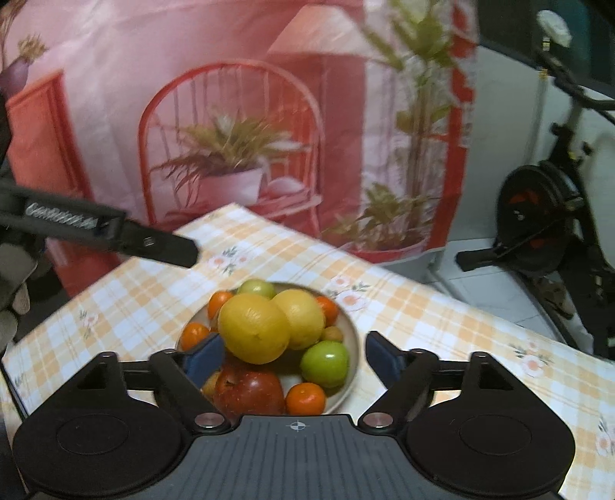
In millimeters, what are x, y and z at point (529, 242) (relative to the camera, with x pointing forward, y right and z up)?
(919, 1008, 110)

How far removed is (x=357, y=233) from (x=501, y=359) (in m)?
0.58

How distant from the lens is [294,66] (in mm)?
491

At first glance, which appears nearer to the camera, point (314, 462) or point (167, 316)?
point (314, 462)

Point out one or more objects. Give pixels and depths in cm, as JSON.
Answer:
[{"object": "red apple", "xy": [248, 392], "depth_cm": 20.8}, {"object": "beige bowl", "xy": [352, 339], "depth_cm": 29.2}, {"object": "green apple", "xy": [325, 364], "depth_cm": 24.9}, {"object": "pink printed backdrop", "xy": [231, 115], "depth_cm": 52.4}]

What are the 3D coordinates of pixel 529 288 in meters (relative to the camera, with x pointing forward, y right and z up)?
(0.991, 1.088, -0.092)

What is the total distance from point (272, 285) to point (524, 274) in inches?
48.94

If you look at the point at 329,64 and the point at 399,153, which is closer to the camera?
the point at 329,64

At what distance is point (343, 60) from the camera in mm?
503

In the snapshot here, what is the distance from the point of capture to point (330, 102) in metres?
0.56

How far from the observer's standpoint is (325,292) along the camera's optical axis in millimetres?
387

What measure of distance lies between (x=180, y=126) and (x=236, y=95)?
13.2 cm

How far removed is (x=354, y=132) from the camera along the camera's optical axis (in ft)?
2.05

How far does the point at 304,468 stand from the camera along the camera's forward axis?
0.144 ft

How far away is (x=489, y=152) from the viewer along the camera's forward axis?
1016 millimetres

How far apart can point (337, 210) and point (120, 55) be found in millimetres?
655

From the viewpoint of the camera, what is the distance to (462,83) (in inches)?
23.06
